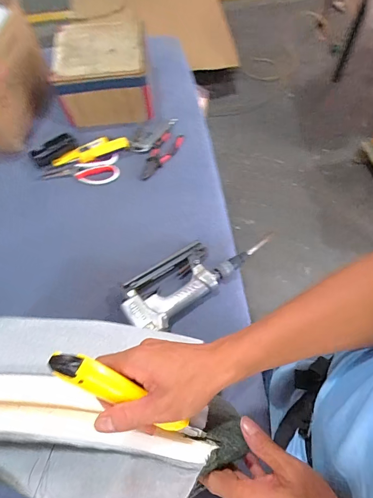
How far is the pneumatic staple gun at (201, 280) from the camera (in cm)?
59.1
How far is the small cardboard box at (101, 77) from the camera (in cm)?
77.7
